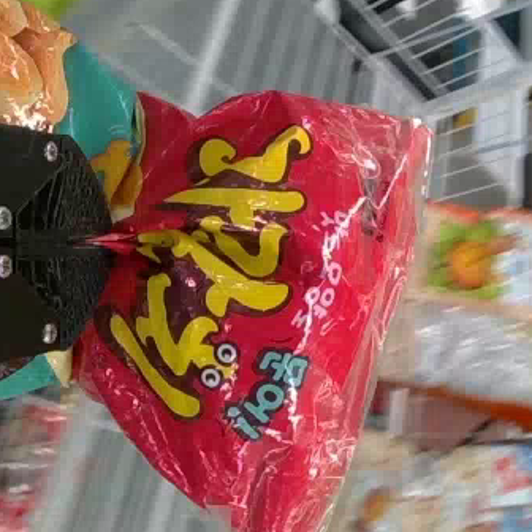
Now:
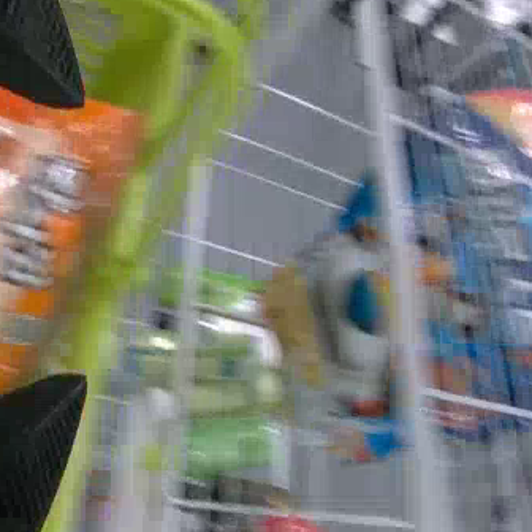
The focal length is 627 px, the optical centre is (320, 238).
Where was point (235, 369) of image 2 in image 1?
hidden
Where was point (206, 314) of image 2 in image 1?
hidden
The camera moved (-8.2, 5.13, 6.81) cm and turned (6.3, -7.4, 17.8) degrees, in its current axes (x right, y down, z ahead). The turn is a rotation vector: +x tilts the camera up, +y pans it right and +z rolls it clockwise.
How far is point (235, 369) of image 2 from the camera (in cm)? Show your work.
Match in image 1: hidden, so can't triangulate
Estimated depth ≈ 77.6 cm
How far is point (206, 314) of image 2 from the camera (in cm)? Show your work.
Match in image 1: hidden, so can't triangulate
Estimated depth ≈ 80.3 cm
